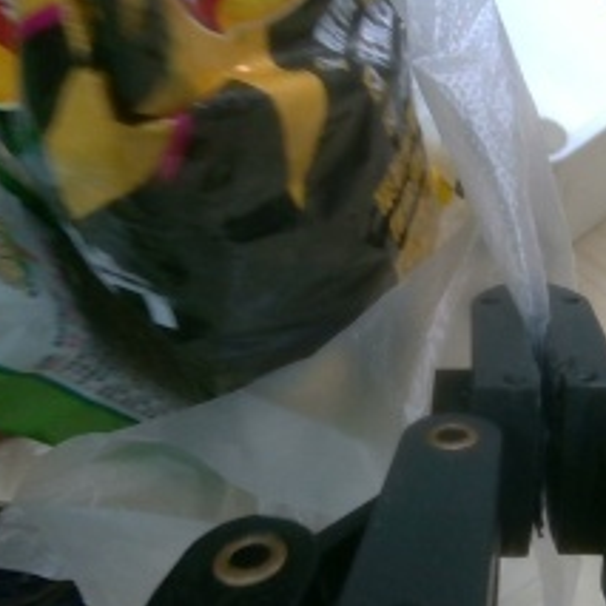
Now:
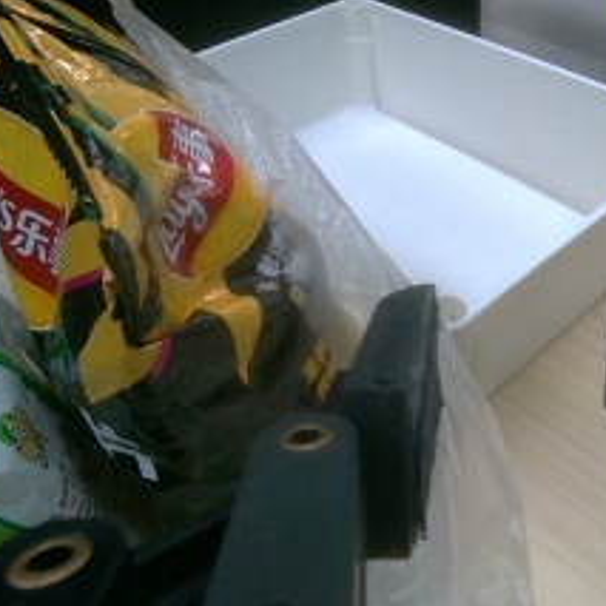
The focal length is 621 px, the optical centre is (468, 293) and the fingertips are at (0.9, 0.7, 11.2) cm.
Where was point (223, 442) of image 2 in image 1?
[264, 286]
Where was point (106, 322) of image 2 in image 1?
[82, 83]
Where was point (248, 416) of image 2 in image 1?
[302, 254]
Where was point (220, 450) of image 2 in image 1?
[261, 297]
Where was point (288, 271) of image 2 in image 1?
[359, 47]
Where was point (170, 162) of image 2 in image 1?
out of view
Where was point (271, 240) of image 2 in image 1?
out of view
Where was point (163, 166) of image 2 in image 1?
out of view
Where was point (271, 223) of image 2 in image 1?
out of view
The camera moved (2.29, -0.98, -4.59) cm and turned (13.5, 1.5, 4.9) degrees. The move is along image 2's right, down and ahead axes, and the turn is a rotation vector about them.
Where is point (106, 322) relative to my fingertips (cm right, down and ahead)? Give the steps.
In image 1: (82, 83)
Lens distortion: small
Corrected for the turn = (82, 83) rotated by (-13.5, -1.5, -4.9) degrees = (67, 267)
Disparity in y = 267 − 322 = -55 px
Pixels from centre = 267 − 293 = -26 px
Depth = (focal length × move down − pixels from centre × move ahead) ÷ disparity = (621 × (-0.98) − (-26) × (-4.59)) ÷ (-55) = (-608.58 − 119.34) ÷ (-55) = -727.92 ÷ (-55) = 13.2 cm
Right of the camera = (x − centre x) × depth ÷ focal length = (106 − 468) × 13.2 ÷ 621 = -7.7 cm
Down from the camera = (y − centre y) × depth ÷ focal length = (322 − 293) × 13.2 ÷ 621 = 0.6 cm
From the fingertips = (right, down, depth) − fingertips = (-7.7, 0.6, 13.2) − (0.9, 0.7, 11.2) = (-8.6, -0.1, 2.0) cm
If I closed now, would that point be between the fingertips? no
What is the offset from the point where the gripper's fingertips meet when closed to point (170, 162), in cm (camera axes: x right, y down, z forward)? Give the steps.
In image 1: out of view, so can't triangulate
Depth ≈ 13.8 cm
Right of the camera = (x − centre x) × depth ÷ focal length = (170 − 468) × 13.8 ÷ 621 = -6.6 cm
Down from the camera = (y − centre y) × depth ÷ focal length = (162 − 293) × 13.8 ÷ 621 = -2.9 cm
From the fingertips = (right, down, depth) − fingertips = (-6.6, -2.9, 13.8) − (0.9, 0.7, 11.2) = (-7.5, -3.6, 2.6) cm
If I closed now, would that point be between the fingertips? no
